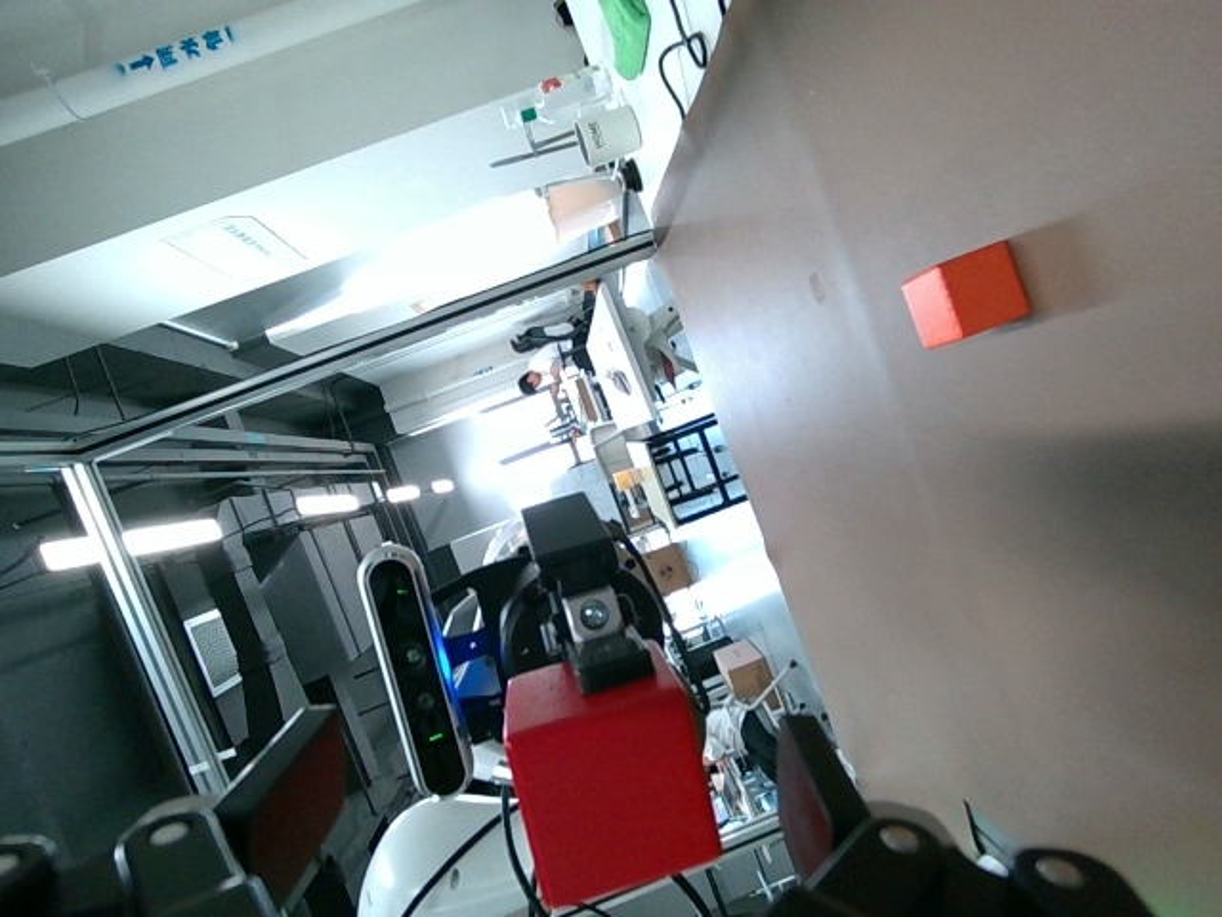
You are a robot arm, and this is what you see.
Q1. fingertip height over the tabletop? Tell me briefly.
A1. The tool tip's height over the tabletop is 327mm.

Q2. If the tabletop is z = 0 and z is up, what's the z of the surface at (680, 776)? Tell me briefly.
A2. Measured up from the tabletop, the surface at (680, 776) is at 308mm.

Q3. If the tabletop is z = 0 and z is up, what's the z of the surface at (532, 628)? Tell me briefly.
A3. The surface at (532, 628) is 354mm above the tabletop.

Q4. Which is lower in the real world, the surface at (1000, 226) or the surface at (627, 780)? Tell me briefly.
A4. Of the surface at (1000, 226) and the surface at (627, 780), the surface at (1000, 226) is lower.

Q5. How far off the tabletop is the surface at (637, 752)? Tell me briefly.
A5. Relative to the tabletop, the height of the surface at (637, 752) is 320mm.

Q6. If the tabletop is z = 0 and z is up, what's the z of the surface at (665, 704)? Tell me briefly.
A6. Measured up from the tabletop, the surface at (665, 704) is at 304mm.

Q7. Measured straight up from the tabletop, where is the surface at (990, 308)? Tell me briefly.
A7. Measured up from the tabletop, the surface at (990, 308) is at 28mm.

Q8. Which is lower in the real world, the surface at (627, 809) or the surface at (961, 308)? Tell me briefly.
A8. Of the surface at (627, 809) and the surface at (961, 308), the surface at (961, 308) is lower.

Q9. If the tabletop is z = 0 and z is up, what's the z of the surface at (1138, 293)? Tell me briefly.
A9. The surface at (1138, 293) is 0mm above the tabletop.

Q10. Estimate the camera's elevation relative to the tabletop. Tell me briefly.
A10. The camera is 305mm above the tabletop.

